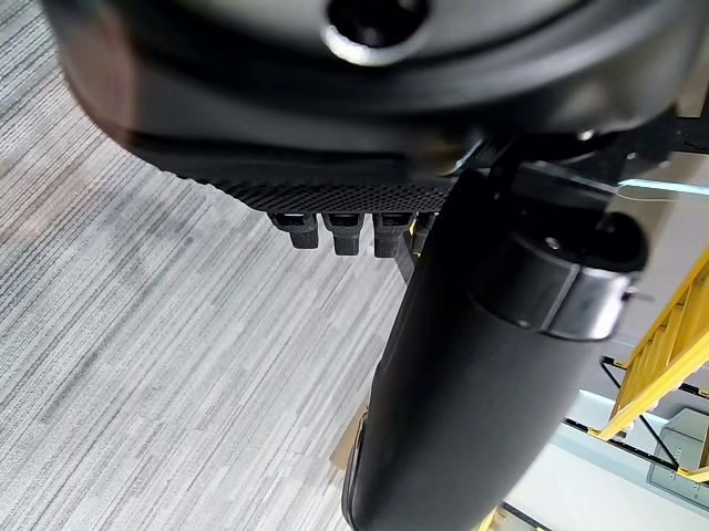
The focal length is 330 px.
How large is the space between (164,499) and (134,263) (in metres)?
0.62

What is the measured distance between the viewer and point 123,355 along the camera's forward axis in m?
0.66

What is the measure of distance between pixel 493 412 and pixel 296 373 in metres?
1.14

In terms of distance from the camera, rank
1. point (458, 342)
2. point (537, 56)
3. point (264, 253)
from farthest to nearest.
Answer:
1. point (264, 253)
2. point (458, 342)
3. point (537, 56)

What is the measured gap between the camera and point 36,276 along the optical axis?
0.52 metres

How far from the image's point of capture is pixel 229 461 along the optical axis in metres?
1.00

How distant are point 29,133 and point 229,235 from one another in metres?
0.35

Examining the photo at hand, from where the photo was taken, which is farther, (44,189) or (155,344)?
(155,344)

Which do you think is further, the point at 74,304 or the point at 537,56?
the point at 74,304

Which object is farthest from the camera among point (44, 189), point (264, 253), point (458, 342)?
point (264, 253)

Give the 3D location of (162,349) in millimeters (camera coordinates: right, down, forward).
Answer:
(-442, 148, 717)

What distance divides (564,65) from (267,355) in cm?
102.4

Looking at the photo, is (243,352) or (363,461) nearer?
(363,461)

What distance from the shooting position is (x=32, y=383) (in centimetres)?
55.3

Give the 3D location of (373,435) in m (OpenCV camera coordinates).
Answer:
(0.001, 0.039, 0.084)

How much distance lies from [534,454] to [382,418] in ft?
0.11

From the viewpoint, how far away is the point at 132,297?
63.8 cm

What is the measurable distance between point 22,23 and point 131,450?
0.77 meters

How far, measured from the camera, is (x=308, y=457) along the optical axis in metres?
1.38

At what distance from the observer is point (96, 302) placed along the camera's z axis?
0.60 meters

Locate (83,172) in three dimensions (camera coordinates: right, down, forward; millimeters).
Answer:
(-453, -170, 530)

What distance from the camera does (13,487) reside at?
1.859 feet

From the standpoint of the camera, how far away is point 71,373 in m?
0.59
